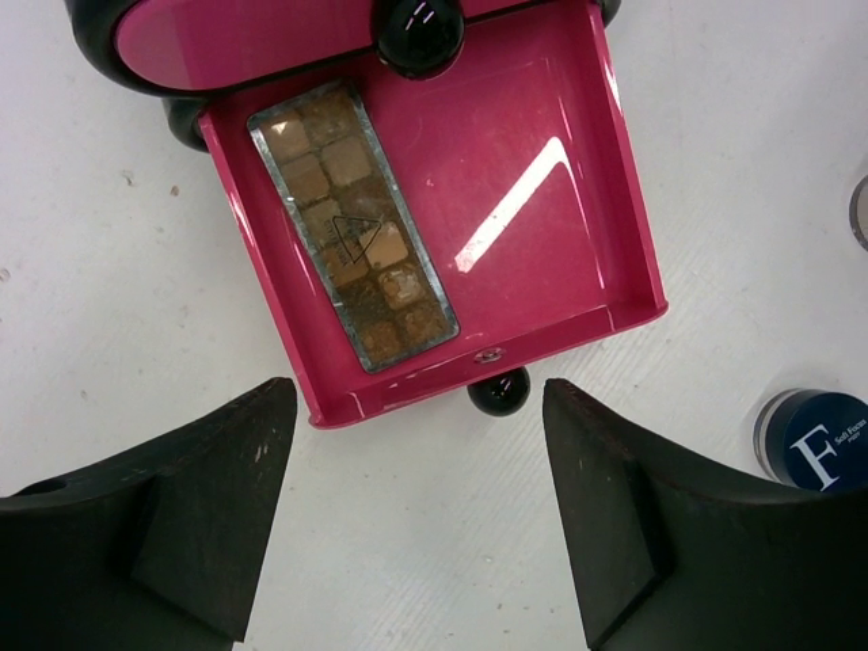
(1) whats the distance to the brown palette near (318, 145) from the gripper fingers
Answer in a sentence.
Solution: Measured at the fingertips, my distance to the brown palette is 14.0 cm.
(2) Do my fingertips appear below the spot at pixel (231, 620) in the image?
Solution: No.
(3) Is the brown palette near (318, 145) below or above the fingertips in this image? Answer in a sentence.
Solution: In the image, the brown palette near (318, 145) is above the fingertips.
